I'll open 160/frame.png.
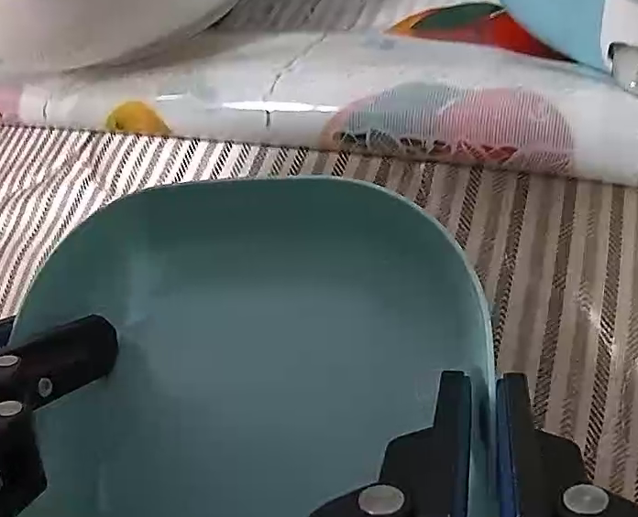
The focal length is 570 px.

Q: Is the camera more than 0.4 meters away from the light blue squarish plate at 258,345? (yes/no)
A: No.
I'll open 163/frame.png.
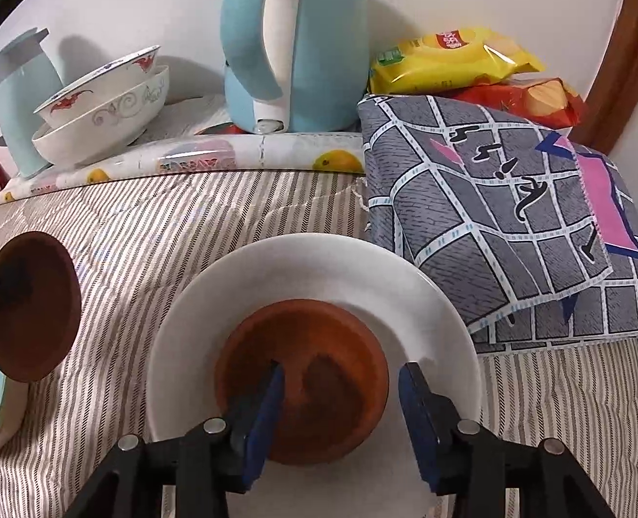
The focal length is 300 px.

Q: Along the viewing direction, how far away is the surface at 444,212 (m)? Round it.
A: 0.13 meters.
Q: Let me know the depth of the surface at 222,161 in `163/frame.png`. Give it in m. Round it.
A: 0.23 meters.
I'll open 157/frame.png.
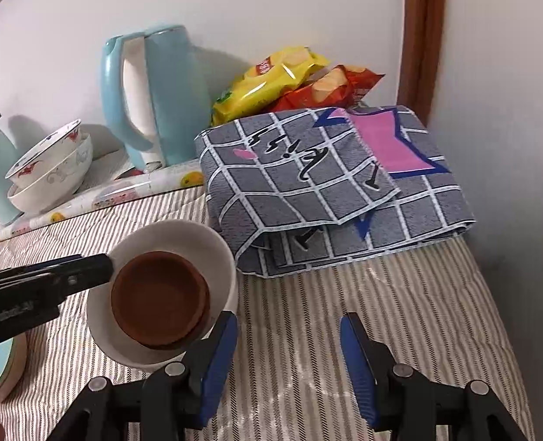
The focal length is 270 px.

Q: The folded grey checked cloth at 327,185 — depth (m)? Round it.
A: 0.26 meters.
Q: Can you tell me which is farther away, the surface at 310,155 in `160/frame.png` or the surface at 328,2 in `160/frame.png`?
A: The surface at 328,2 in `160/frame.png`.
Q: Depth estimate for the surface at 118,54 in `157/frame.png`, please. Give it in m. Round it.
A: 0.21 meters.
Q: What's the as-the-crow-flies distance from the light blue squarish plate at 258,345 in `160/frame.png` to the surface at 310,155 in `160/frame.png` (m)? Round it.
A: 0.07 meters.
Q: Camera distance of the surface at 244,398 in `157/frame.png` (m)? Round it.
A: 0.16 meters.
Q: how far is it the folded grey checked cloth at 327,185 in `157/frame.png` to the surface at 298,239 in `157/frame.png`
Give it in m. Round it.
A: 0.06 meters.
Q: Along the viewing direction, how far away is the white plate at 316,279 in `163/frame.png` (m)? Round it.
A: 0.13 meters.
